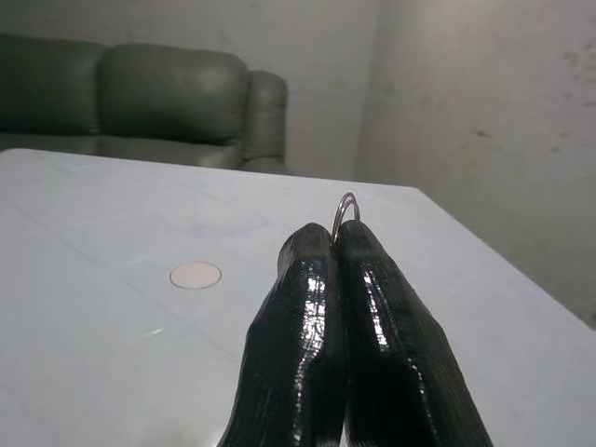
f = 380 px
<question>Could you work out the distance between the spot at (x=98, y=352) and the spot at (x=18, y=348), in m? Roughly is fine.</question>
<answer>That's roughly 0.05 m.</answer>
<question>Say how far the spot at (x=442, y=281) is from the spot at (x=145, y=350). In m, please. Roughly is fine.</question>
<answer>Close to 0.31 m.</answer>
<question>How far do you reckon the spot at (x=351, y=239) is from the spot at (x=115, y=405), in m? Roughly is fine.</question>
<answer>Approximately 0.22 m.</answer>
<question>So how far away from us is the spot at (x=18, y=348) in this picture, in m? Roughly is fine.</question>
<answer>That's 0.27 m.</answer>
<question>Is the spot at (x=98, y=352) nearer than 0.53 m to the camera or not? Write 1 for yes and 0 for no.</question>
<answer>1</answer>
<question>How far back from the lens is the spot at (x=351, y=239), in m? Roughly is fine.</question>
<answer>0.08 m.</answer>
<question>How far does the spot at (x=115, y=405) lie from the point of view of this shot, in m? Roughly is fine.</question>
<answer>Maybe 0.23 m.</answer>
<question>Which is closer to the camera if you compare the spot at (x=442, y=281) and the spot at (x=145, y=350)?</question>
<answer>The nearer one is the spot at (x=145, y=350).</answer>
